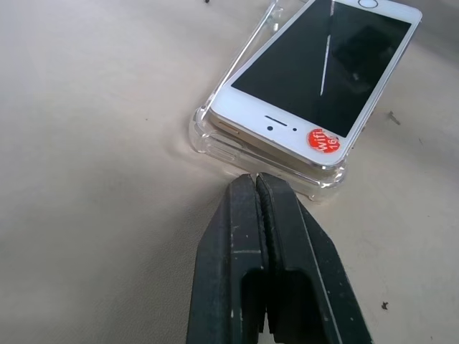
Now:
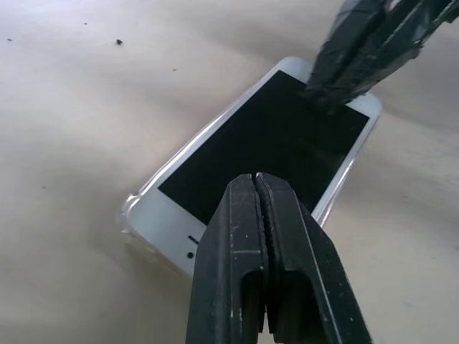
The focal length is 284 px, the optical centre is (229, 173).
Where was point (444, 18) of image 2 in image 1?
out of view
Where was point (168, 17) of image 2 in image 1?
out of view
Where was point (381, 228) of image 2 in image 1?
out of view
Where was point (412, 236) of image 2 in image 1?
out of view
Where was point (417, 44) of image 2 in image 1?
out of view
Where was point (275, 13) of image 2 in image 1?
out of view
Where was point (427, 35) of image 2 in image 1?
out of view
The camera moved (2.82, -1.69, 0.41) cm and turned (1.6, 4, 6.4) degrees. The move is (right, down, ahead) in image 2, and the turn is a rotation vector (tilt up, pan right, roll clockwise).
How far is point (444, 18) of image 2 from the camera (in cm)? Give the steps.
Match in image 1: out of view, so can't triangulate
Depth by eye ≈ 11.1 cm
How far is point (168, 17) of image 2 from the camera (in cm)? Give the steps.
Match in image 1: out of view, so can't triangulate
Depth by eye ≈ 16.5 cm
